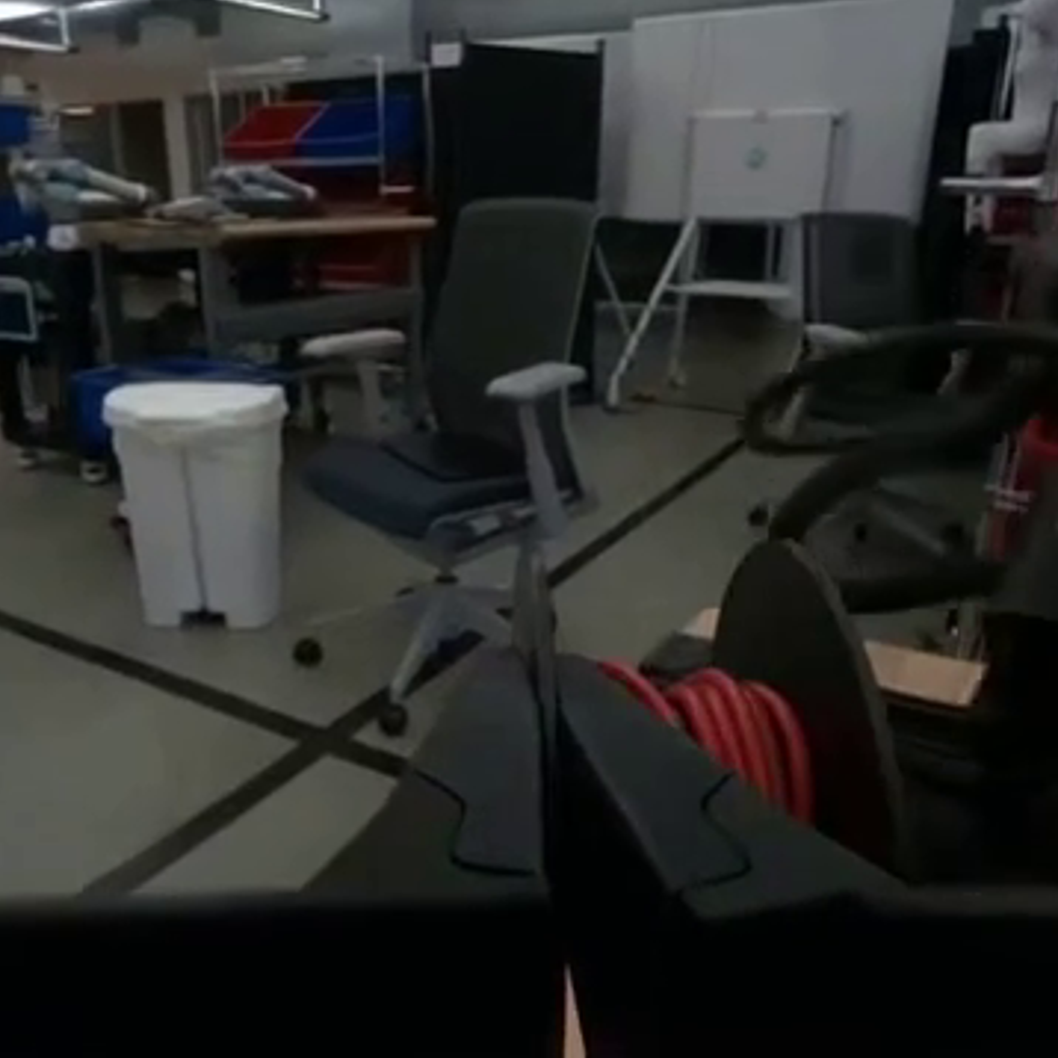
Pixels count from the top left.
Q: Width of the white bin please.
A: ~0.40 metres.
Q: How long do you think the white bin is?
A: ~0.63 metres.
